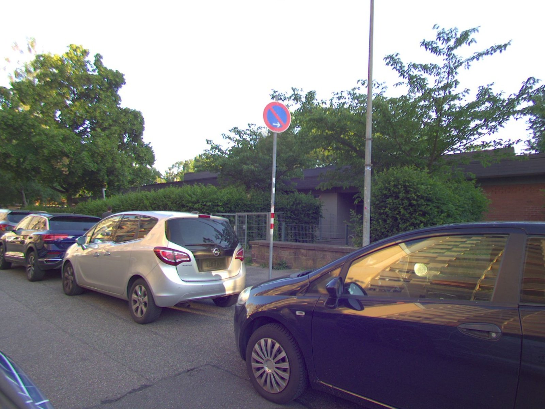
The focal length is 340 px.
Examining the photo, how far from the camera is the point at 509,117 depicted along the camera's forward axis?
995 centimetres

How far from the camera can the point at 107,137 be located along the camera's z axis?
2208 cm

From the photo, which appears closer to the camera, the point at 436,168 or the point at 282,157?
the point at 436,168

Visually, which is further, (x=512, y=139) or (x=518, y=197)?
(x=518, y=197)

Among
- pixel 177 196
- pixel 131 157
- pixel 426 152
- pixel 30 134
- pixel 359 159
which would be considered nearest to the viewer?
pixel 426 152

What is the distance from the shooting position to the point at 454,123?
1035 centimetres

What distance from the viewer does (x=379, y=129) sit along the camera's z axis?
28.9ft

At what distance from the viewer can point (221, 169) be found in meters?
16.6

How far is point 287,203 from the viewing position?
1554 cm

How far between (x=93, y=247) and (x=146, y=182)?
22216mm

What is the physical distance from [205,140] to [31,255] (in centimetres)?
957

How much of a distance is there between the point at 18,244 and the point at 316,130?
9.63 meters

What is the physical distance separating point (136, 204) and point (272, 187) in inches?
249

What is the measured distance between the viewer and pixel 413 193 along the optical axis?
7.51 metres

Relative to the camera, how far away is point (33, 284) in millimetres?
7677

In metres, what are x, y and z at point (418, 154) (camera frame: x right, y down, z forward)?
(4.15, -1.39, 9.53)

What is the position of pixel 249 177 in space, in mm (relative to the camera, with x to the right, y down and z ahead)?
(-1067, -1243, 16186)

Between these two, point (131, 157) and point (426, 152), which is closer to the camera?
point (426, 152)

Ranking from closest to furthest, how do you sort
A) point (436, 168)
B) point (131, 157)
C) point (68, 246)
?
point (68, 246) < point (436, 168) < point (131, 157)

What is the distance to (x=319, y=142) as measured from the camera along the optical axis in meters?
12.7

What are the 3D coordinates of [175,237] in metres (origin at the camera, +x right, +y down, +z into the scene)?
(-1.35, 0.45, 4.82)

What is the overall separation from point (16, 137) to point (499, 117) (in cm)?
2574

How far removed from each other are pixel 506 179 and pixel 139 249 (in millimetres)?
15698
